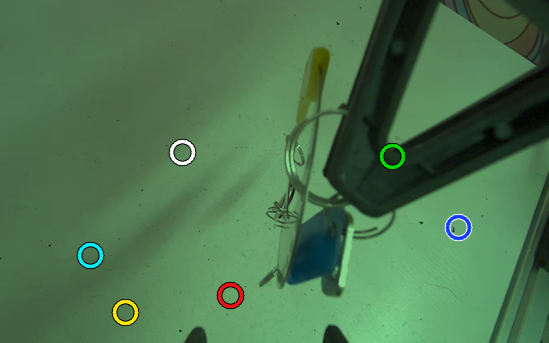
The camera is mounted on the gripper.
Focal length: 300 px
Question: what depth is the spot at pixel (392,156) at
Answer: roughly 2.6 inches

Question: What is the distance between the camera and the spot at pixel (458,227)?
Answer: roughly 14.1 inches

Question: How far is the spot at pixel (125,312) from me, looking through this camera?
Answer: roughly 10.2 inches

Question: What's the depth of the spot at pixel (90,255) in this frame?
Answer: roughly 10.8 inches

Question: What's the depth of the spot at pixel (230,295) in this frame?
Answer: roughly 11.1 inches

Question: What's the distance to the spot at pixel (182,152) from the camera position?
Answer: roughly 13.3 inches

